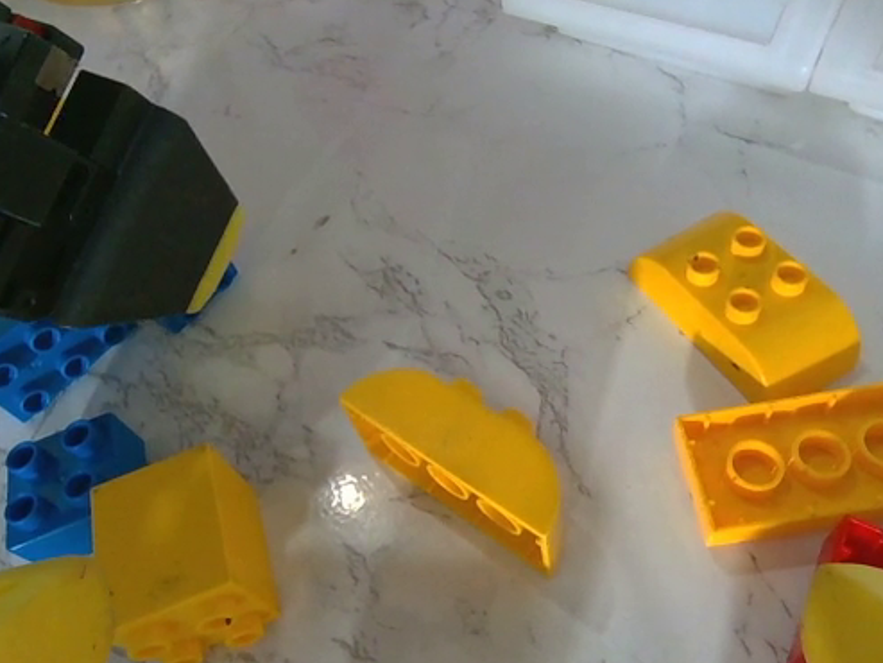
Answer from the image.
Suppose the yellow block at column 475, row 456 got nudged directly away from the blue brick at column 52, row 472. Would it move to the right or left in the image?
a. left
b. right
Answer: b
From which side of the photo should a sideways-moving cover start so that the yellow block at column 475, row 456 stays visible longer than the blue brick at column 52, row 472, right or left?
a. left
b. right
Answer: a
Which edge of the photo, left or right, is the yellow brick at column 769, row 325 nearer to?
a. right
b. left
Answer: a
